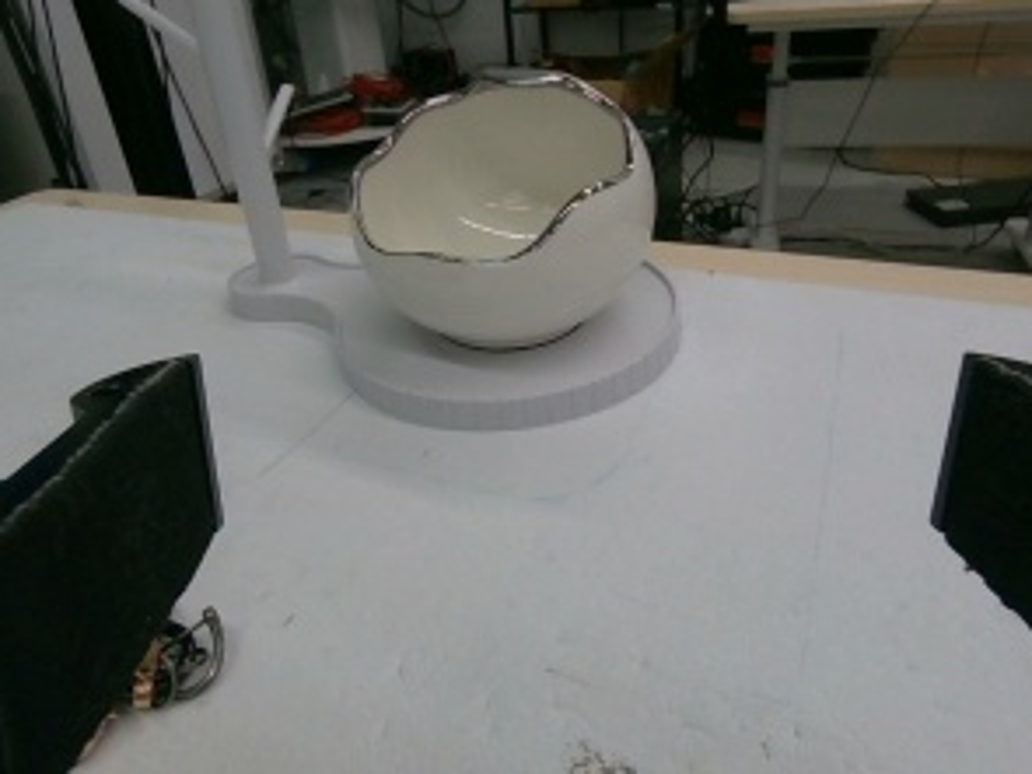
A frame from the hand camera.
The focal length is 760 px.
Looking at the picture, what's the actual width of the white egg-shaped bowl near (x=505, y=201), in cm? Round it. Just about 13 centimeters.
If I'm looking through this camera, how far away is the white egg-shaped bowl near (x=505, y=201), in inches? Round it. That's 15 inches.
